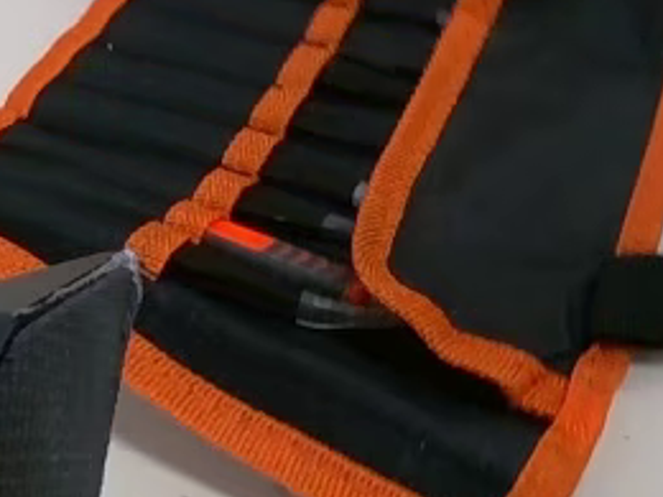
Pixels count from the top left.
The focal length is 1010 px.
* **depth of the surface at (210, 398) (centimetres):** 18.6
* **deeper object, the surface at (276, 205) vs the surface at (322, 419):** surface at (276, 205)
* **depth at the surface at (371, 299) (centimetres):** 19.9
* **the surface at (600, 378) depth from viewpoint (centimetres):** 19.1
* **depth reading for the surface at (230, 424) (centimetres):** 18.3
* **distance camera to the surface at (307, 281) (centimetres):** 20.1
